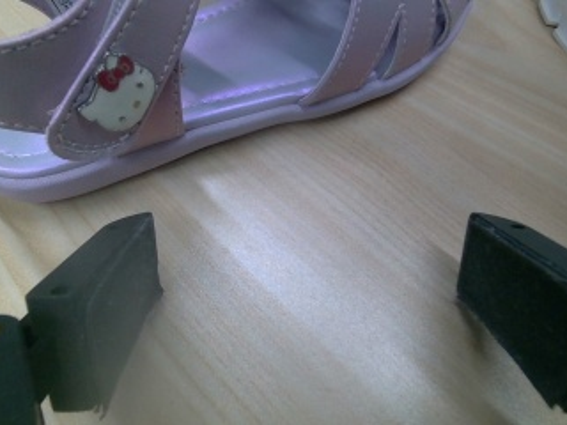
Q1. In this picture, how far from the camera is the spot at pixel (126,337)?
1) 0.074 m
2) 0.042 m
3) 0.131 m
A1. 1)

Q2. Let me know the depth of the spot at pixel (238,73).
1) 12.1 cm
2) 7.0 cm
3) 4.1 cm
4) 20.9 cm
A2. 1)

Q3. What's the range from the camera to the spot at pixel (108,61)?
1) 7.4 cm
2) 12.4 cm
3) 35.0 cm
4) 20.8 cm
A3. 1)

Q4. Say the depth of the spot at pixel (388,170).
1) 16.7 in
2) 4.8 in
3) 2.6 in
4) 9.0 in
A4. 2)

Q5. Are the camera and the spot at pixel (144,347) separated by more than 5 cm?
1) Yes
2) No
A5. 1)

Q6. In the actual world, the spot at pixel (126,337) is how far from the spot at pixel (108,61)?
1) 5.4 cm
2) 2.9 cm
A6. 1)

